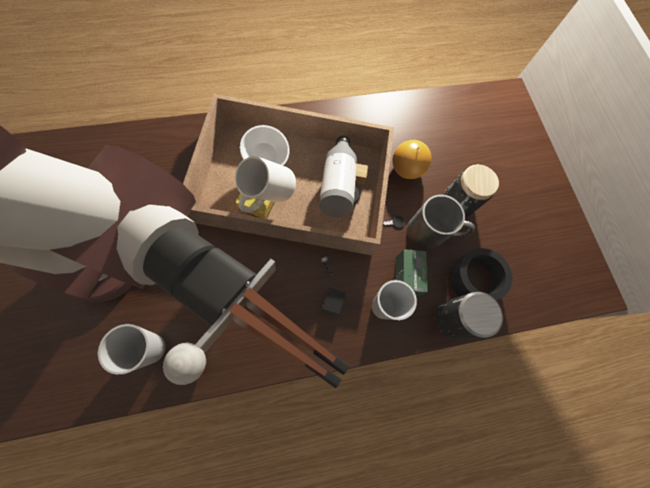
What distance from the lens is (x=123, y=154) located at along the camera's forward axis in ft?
1.087

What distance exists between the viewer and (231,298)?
313 mm

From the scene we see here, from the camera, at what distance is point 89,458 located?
1145 millimetres

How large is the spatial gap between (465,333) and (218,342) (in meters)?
0.435

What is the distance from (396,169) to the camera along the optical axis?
699 millimetres

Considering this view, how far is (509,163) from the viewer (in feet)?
2.496

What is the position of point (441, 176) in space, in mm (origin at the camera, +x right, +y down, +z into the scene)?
(264, -153, 738)

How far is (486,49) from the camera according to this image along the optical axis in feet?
6.127

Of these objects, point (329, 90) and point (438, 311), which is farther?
point (329, 90)

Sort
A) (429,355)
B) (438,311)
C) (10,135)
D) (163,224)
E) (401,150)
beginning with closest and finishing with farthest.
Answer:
(10,135) → (163,224) → (438,311) → (401,150) → (429,355)

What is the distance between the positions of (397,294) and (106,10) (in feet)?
7.307

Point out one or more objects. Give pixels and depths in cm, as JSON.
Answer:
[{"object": "jar", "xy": [474, 188], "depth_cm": 61.2}, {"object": "bowl", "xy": [265, 145], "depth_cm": 67.4}, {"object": "mug", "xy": [440, 219], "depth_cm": 68.3}, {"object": "can", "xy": [470, 316], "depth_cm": 53.2}]

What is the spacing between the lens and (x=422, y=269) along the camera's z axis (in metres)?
0.609

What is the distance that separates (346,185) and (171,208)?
0.324 metres

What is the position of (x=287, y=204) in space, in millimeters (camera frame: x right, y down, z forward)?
(-80, -83, 688)

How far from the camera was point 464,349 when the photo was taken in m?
1.345

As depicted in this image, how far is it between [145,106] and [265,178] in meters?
1.346

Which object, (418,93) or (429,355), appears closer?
(418,93)
